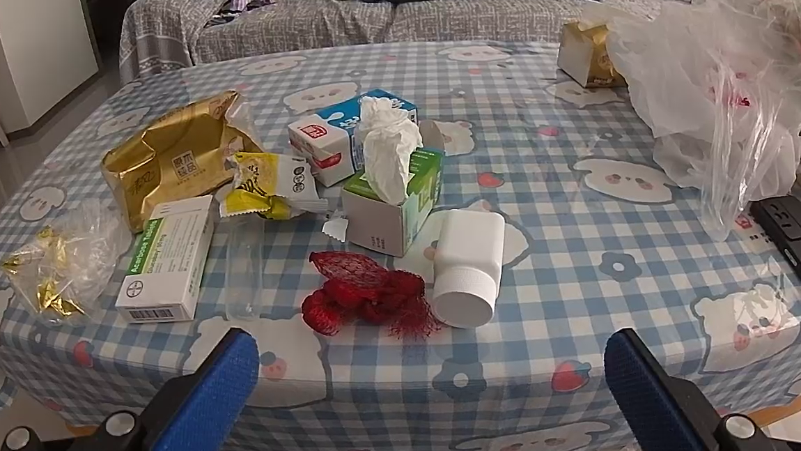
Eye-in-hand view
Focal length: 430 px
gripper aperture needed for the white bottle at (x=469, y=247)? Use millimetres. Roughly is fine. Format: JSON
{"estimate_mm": 39}
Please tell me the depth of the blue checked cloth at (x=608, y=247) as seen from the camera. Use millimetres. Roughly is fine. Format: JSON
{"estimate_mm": 307}
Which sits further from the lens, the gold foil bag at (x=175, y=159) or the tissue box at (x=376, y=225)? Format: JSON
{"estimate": "gold foil bag"}
